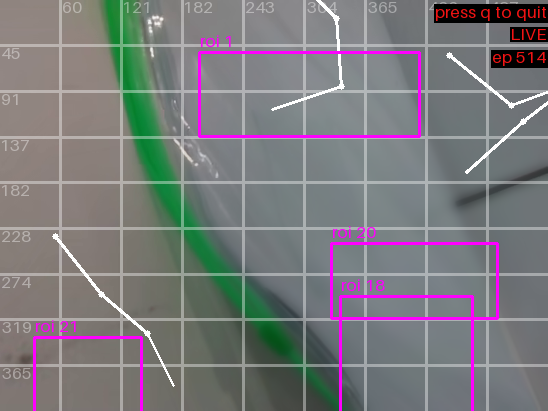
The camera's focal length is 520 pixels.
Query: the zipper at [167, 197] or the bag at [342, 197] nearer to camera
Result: The zipper.
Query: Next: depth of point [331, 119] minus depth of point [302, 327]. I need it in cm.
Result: ~6.9 centimeters.
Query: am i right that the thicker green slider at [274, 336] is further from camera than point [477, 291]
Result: No.
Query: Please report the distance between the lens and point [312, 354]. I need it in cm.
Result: ~23.2 centimeters.
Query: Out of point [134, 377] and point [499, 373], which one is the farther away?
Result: Point [499, 373].
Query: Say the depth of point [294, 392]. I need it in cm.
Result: ~21.8 centimeters.
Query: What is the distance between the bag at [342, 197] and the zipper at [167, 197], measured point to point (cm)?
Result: ~10.9 centimeters.
